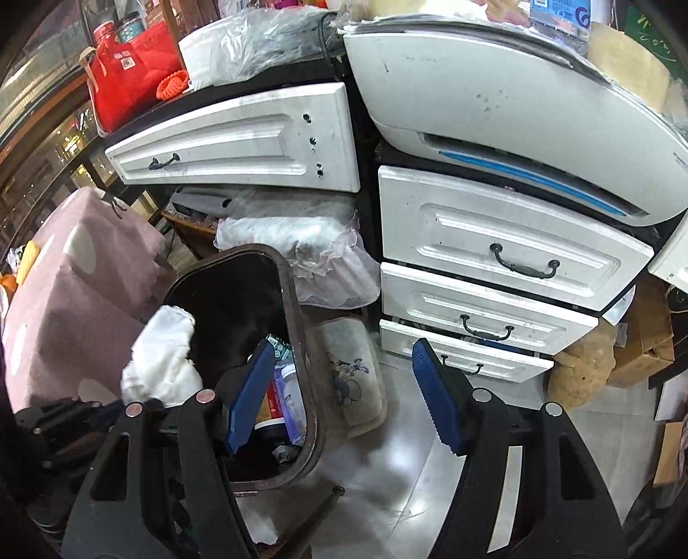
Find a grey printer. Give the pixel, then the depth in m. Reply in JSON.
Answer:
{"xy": [494, 99], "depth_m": 0.148}

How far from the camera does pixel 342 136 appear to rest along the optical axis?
0.873 ft

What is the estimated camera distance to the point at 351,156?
29.0 centimetres

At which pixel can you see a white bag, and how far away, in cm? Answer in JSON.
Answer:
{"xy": [300, 240], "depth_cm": 42.2}

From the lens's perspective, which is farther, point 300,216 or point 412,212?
point 300,216

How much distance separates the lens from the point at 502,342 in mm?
473

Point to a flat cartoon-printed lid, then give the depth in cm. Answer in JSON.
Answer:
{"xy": [351, 379], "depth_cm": 52.0}

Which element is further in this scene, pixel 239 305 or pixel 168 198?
pixel 168 198

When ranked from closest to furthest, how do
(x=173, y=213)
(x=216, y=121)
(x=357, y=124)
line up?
(x=357, y=124) < (x=216, y=121) < (x=173, y=213)

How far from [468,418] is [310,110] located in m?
0.299

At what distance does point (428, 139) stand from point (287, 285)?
0.221 m

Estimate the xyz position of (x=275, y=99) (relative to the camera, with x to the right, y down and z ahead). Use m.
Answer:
(-0.079, -0.204, 0.245)

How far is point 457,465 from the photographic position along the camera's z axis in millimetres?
554

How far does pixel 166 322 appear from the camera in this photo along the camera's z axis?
0.172m

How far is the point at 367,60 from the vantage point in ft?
0.551

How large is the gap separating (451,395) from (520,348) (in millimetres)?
529

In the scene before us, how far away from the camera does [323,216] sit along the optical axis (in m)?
0.420

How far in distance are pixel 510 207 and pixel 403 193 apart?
133mm

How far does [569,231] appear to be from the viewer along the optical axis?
0.765ft

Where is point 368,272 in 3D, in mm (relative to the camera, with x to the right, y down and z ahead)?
(40, -10, 446)
